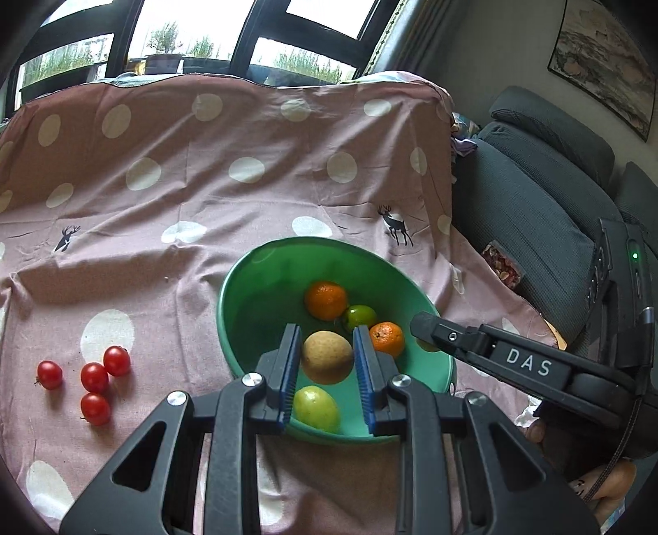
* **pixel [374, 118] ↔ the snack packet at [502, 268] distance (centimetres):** 46.8
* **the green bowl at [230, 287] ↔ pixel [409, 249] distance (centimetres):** 39.3
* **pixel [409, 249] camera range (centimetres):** 49.4
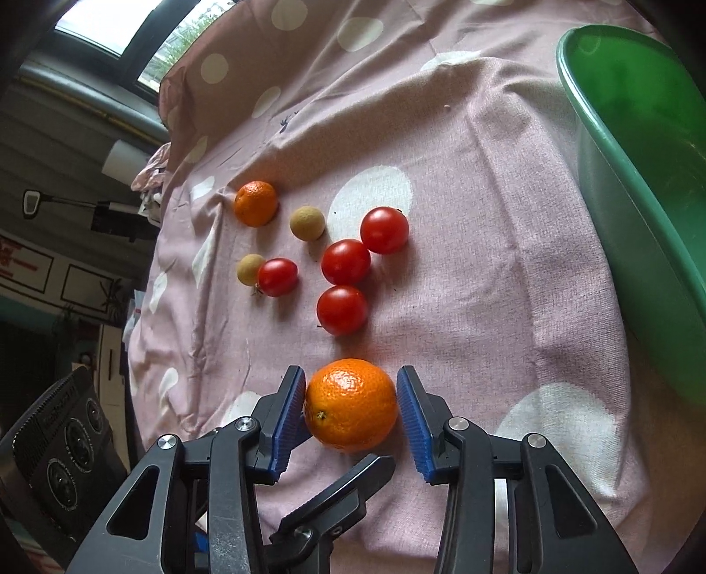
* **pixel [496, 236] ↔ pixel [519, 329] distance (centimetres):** 4.6
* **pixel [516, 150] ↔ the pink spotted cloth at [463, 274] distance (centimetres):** 7.4
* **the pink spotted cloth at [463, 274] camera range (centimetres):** 13.0
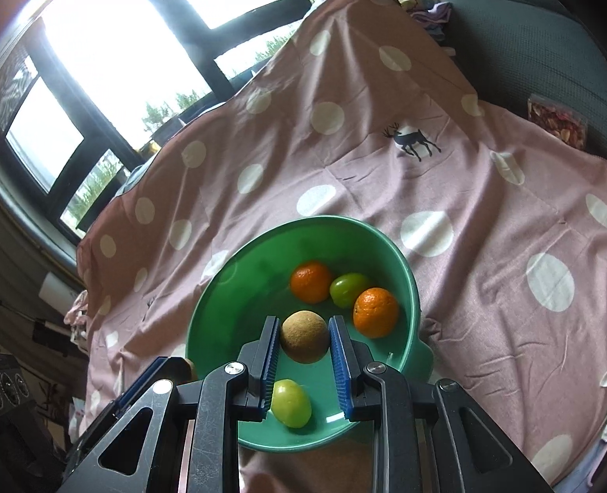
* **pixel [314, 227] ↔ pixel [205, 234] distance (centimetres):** 30.2
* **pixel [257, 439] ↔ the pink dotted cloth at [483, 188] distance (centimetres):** 34.9
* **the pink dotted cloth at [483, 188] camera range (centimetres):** 23.3
